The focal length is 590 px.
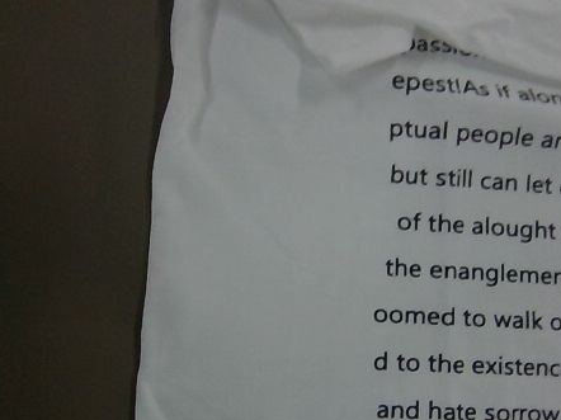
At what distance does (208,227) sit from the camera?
0.866 feet

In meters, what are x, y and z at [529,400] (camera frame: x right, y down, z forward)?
(0.119, 0.091, 0.286)

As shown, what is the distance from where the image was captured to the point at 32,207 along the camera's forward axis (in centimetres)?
25.1

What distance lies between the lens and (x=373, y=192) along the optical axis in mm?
281

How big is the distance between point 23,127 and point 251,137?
0.101 meters

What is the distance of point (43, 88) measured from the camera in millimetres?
257

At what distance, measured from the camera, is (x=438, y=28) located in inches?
11.59

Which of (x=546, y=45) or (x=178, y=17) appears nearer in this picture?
(x=178, y=17)

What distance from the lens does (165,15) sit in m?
0.270

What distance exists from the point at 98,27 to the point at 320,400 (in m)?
0.196

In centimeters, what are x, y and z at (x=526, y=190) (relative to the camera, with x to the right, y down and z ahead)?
(11.9, -0.9, 29.8)

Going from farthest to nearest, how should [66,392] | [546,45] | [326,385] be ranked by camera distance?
1. [546,45]
2. [326,385]
3. [66,392]

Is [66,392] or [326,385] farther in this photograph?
[326,385]

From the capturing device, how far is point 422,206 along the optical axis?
0.937 feet

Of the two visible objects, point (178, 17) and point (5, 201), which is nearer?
point (5, 201)

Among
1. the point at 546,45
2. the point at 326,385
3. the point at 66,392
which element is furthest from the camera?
the point at 546,45

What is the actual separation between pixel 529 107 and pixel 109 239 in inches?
8.26

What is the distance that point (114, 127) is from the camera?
26.2 cm

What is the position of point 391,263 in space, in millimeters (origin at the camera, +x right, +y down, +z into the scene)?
(52, 25, 280)

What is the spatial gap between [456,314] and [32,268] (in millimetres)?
195

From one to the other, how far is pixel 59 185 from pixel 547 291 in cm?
23.4

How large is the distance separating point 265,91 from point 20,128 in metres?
0.110

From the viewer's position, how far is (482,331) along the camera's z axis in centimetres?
28.5
